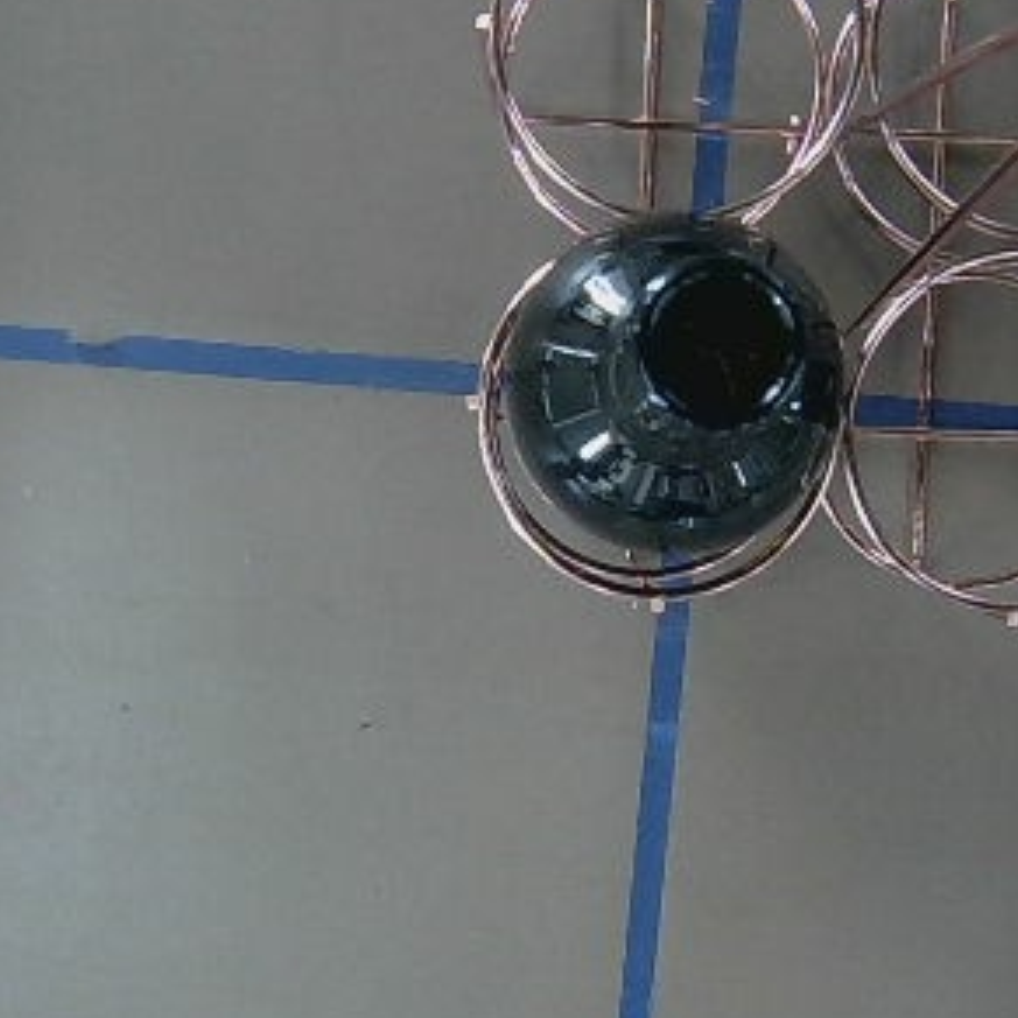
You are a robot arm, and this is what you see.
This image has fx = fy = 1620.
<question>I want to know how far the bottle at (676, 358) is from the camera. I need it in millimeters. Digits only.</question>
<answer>240</answer>
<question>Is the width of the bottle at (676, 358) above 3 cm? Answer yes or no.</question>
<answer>yes</answer>
